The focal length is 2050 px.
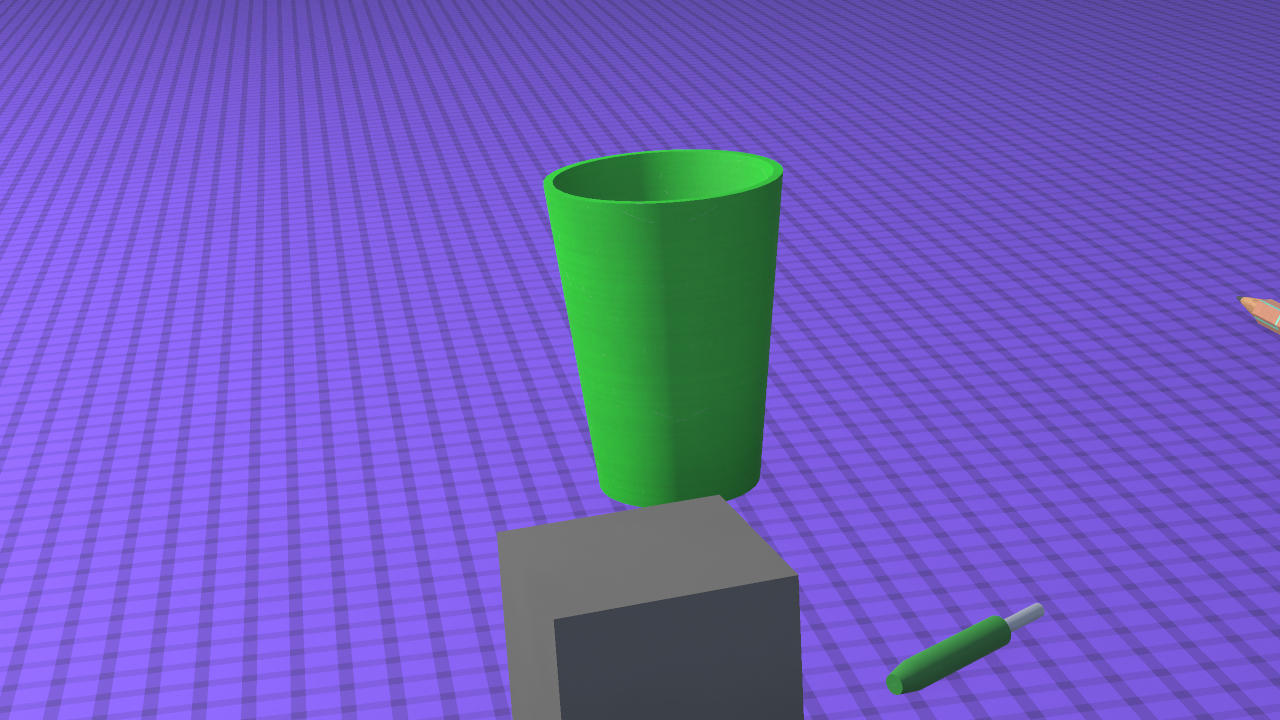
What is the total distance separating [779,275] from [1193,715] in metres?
0.43

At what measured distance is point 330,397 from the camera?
2.578ft

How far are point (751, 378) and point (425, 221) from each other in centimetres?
43.2

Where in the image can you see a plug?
(958, 651)

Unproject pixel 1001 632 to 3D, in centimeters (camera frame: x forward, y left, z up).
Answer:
(54.4, -9.6, -7.2)

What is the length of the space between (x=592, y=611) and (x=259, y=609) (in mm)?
177

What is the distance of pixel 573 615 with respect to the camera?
1.494 feet

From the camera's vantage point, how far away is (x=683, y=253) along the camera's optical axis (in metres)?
0.62

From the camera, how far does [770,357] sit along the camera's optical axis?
0.80 m

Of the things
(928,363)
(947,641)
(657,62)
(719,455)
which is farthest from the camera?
(657,62)

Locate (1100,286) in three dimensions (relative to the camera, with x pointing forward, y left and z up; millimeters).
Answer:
(868, -195, 31)

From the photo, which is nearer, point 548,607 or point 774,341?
point 548,607

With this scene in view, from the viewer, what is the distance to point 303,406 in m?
0.78

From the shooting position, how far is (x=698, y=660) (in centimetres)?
46.8

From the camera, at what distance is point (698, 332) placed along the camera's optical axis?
0.63 m

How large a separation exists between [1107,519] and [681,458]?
0.436 feet

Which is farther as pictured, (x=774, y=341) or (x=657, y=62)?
(x=657, y=62)

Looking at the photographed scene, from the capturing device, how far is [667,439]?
647 mm
